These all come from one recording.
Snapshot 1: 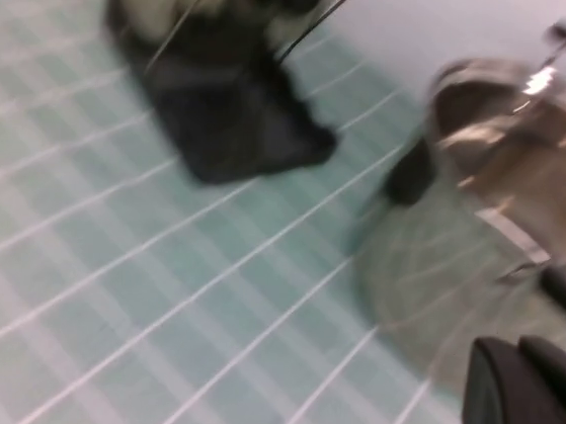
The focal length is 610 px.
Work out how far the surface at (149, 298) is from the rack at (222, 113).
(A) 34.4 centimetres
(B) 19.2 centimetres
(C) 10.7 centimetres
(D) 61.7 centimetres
(B) 19.2 centimetres
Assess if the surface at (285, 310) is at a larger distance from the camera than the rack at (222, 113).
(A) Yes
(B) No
(B) No
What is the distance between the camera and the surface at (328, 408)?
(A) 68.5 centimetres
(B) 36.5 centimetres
(B) 36.5 centimetres
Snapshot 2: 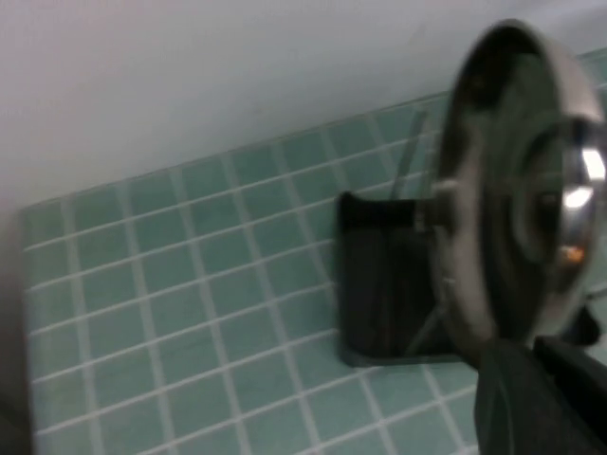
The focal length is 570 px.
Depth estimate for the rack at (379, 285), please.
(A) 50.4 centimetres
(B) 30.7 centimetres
(A) 50.4 centimetres
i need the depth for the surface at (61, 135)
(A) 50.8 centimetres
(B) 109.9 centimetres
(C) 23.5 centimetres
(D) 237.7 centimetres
(A) 50.8 centimetres
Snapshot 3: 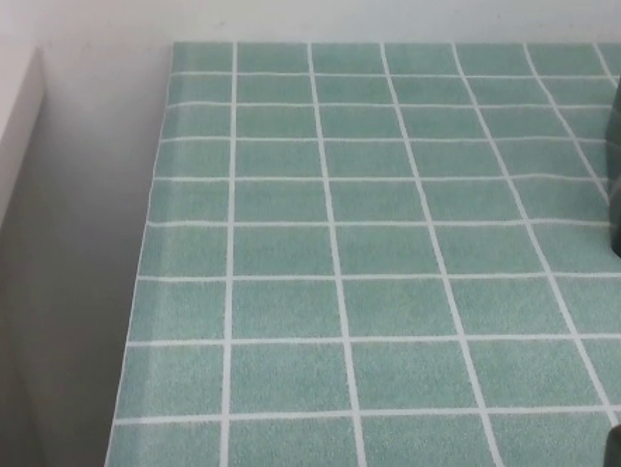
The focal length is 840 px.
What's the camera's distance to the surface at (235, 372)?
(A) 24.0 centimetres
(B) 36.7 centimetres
(B) 36.7 centimetres
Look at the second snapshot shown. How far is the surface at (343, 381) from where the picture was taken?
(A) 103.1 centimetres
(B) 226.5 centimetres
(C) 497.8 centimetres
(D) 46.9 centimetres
(D) 46.9 centimetres
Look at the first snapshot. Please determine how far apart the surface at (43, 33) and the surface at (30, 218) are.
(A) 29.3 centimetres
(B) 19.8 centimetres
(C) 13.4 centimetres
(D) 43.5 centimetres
(B) 19.8 centimetres
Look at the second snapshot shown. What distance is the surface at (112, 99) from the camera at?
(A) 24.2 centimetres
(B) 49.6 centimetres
(B) 49.6 centimetres
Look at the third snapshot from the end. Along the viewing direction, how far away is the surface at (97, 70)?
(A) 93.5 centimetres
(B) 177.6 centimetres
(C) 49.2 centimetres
(C) 49.2 centimetres
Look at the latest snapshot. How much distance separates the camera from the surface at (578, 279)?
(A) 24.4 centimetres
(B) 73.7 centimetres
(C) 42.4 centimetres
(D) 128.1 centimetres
(C) 42.4 centimetres
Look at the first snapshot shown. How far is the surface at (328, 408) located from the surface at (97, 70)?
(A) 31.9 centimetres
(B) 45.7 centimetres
(A) 31.9 centimetres
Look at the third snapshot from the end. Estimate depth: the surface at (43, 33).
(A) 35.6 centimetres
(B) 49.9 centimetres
(B) 49.9 centimetres
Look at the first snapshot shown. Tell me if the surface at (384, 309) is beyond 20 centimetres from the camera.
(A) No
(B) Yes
(B) Yes
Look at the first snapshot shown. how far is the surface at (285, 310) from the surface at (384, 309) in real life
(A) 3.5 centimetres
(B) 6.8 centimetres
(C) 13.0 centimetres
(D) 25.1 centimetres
(B) 6.8 centimetres
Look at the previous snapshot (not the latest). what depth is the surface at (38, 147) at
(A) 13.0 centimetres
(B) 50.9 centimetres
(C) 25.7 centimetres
(B) 50.9 centimetres
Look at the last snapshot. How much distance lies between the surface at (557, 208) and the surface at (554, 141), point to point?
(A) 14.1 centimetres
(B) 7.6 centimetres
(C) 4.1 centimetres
(B) 7.6 centimetres
